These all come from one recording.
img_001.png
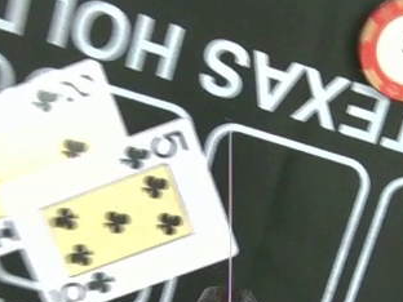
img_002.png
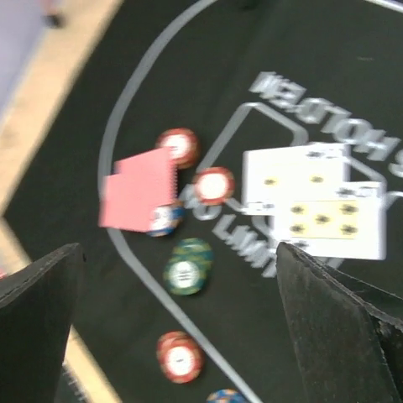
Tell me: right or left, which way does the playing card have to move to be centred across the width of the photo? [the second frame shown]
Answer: left
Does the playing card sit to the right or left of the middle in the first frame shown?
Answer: left
